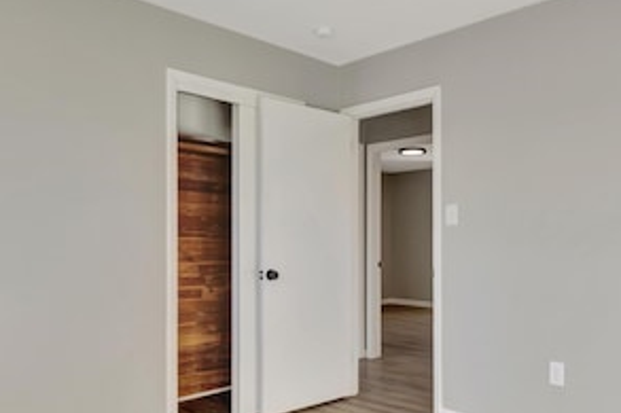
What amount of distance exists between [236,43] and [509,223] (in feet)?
6.59

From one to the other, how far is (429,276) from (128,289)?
6.72 m

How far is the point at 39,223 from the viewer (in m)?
2.80

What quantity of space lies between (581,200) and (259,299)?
2.01 meters

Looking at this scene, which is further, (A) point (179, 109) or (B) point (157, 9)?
(A) point (179, 109)

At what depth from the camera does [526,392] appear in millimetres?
2908

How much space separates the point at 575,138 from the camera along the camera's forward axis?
2.80m

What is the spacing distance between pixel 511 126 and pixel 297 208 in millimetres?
1463

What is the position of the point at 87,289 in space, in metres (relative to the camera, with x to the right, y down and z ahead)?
(-1.10, 0.43, 2.93)

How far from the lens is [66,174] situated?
9.49 feet

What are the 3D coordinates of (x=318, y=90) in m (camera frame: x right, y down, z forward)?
(0.09, -0.83, 4.07)

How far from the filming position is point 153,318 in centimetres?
313

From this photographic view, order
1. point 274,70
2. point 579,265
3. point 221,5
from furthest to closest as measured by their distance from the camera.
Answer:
point 274,70, point 221,5, point 579,265

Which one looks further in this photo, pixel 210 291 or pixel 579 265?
pixel 210 291

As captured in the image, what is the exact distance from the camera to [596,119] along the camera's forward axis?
8.91 feet

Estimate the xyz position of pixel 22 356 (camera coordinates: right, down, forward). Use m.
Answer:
(-1.32, 0.71, 2.72)

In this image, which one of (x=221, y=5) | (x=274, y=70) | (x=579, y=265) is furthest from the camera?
(x=274, y=70)

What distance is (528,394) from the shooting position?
2.90 meters

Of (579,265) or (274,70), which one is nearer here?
(579,265)

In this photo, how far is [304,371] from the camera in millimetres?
3668

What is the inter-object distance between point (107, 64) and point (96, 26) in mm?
191

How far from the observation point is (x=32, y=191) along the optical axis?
2.79m

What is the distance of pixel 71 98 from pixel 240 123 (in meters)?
1.02
